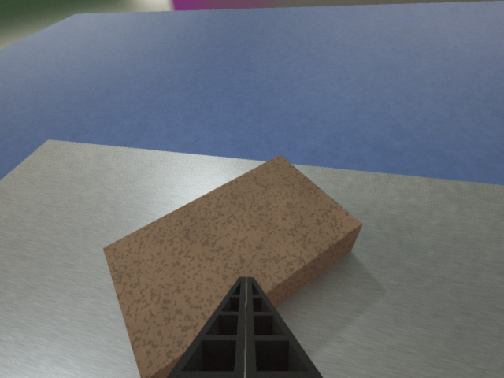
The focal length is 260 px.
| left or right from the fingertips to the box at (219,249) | left |
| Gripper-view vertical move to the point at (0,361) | down |
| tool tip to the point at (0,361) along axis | 10.7 cm |
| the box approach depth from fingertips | 10.5 cm |
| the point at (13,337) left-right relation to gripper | left |
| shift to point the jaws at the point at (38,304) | left 24.1 cm and down 8.5 cm |
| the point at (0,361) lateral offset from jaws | left 25.2 cm |
